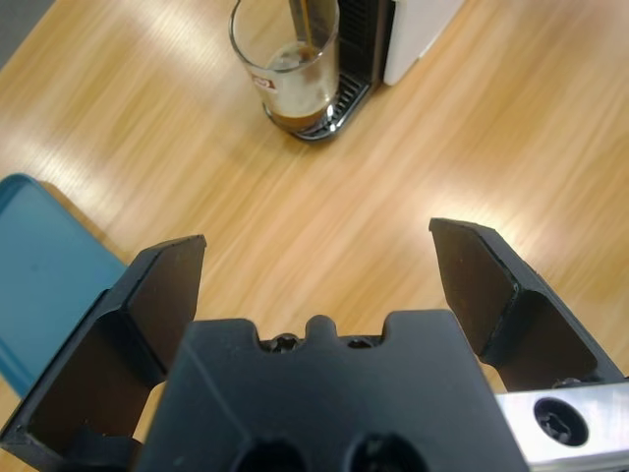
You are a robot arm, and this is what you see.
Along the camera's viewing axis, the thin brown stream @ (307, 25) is 23 centimetres out.
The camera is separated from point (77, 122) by 32 centimetres.
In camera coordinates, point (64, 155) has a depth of 32 centimetres.
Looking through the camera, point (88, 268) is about 30 centimetres away.
